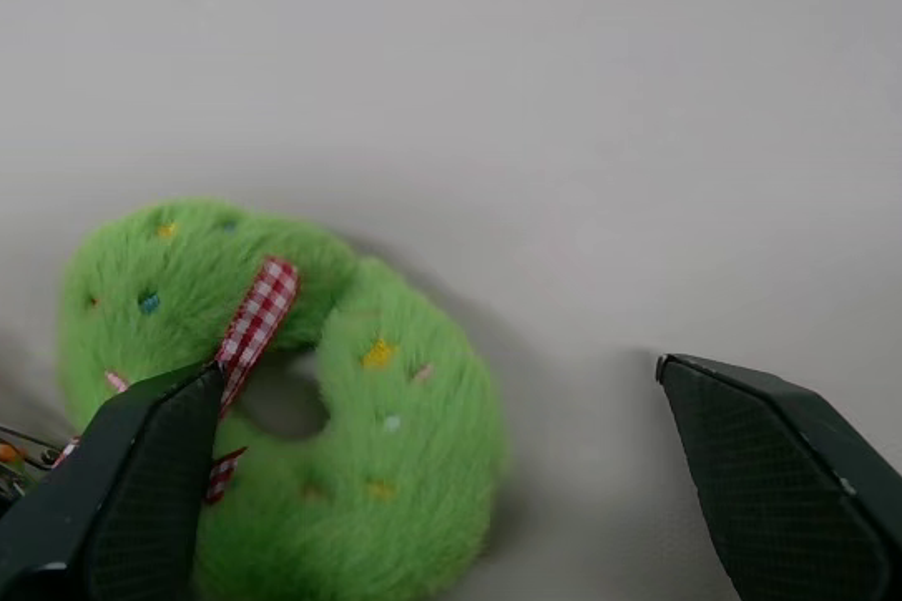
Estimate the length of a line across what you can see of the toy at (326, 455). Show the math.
True size ≈ 7.5 cm
Endpoints: (138, 211), (433, 593)
Size in pixels = sqrt((433 - 138)^2 + (593 - 211)^2) = 483 px
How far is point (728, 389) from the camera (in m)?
0.08
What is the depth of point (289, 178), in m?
0.13
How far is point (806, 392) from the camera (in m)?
0.08
